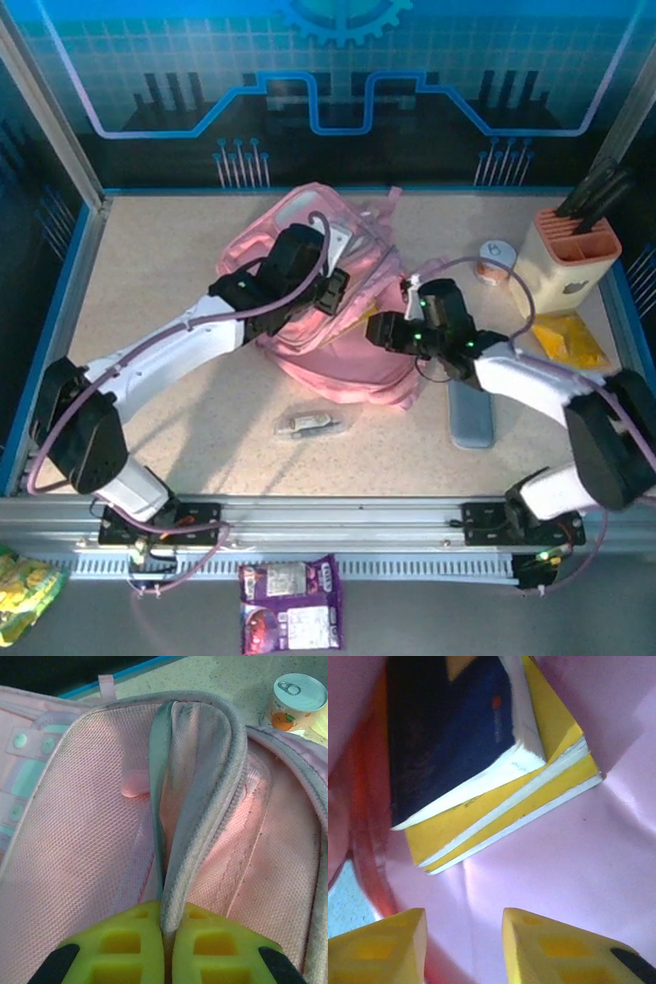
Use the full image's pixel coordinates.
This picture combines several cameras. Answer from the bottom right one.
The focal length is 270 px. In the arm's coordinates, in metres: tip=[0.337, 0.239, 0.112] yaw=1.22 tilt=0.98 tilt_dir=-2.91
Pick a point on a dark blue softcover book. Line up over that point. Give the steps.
Dark blue softcover book: at (446, 732)
Going straight down, the gripper lands at: (556, 915)
Error right in the image ≈ -0.038 m
Error up in the image ≈ 0.113 m
Image right, in the arm's axes = (cos(yaw), sin(yaw)) = (cos(1.22), sin(1.22)) = (0.344, 0.939)
Image up, in the arm's axes = (-sin(yaw), cos(yaw)) = (-0.939, 0.344)
Move = error right × image right + error up × image up = -0.038 × (0.344, 0.939) + 0.113 × (-0.939, 0.344) = (-0.119, 0.003) m
Target = tip + move = (0.337, 0.239) + (-0.119, 0.003) = (0.218, 0.242) m
Length of the move = √((-0.119)² + 0.003²) = 0.119 m
Lined up before moving (within 0.02 m)? 0.119 ≥ 0.02, so no
